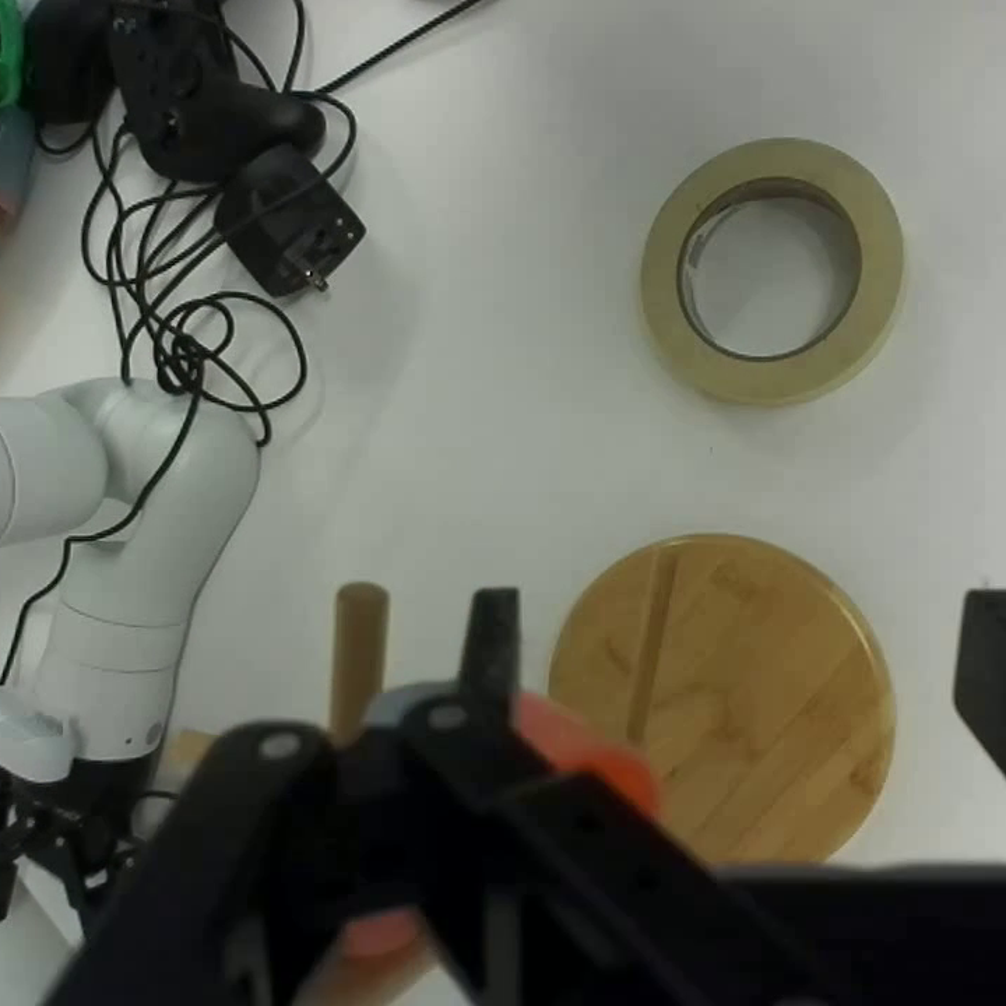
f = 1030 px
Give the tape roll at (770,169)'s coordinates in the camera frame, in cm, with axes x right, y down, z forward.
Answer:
(10.0, -14.6, 44.7)
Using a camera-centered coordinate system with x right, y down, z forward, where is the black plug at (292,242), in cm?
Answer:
(-12.5, -13.2, 51.5)
